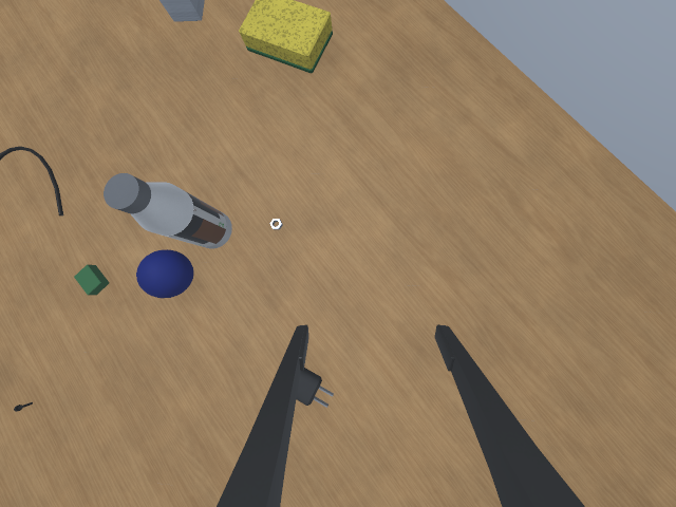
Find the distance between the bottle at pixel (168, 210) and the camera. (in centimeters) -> 24.4 cm
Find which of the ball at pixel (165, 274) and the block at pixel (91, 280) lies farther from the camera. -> The block
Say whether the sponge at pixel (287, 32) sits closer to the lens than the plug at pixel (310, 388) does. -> No
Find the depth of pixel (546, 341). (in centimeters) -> 30.1 cm
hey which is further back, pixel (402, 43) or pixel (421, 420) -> Pixel (402, 43)
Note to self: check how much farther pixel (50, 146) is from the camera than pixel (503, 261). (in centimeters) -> 7.4 cm
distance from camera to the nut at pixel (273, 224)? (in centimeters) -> 34.2 cm
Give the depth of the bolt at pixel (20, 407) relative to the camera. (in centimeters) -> 33.6 cm
